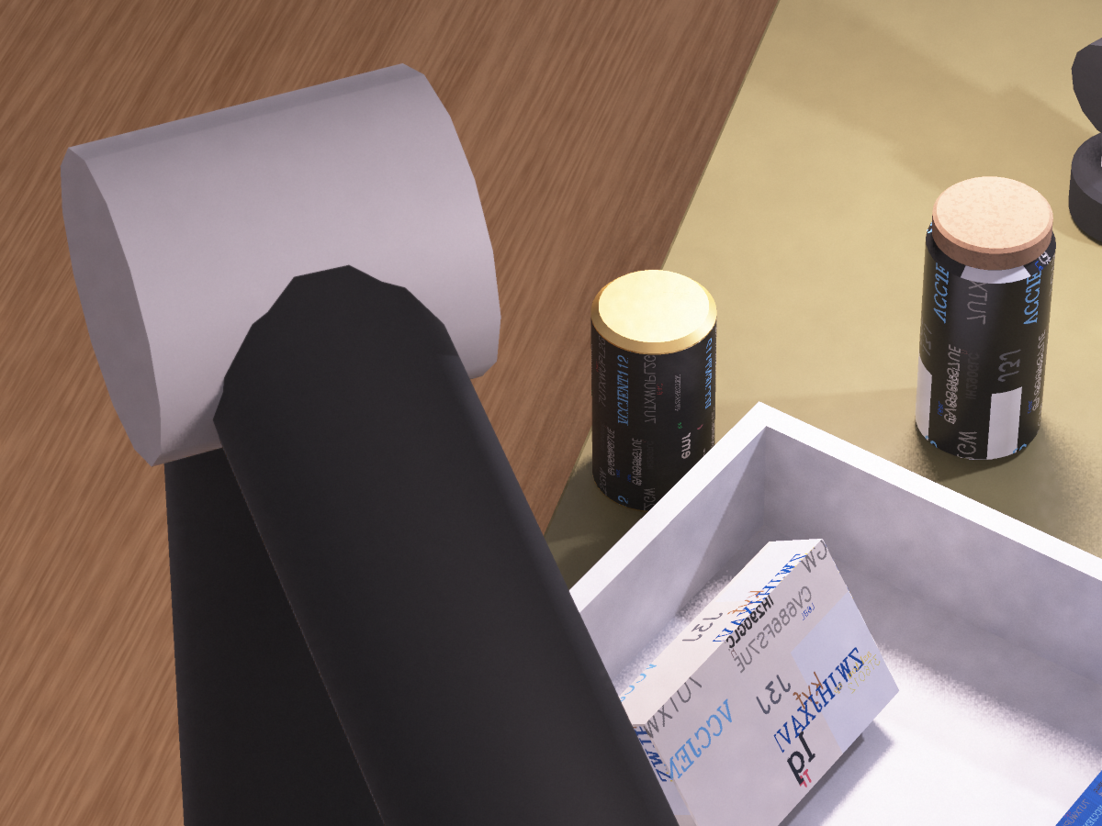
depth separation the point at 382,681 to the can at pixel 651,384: 1.02 metres
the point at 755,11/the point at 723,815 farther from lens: the point at 755,11
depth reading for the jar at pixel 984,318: 2.23 metres
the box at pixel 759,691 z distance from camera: 2.07 metres
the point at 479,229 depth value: 1.26 metres
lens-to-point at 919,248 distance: 2.43 metres
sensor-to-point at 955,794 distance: 2.12 metres
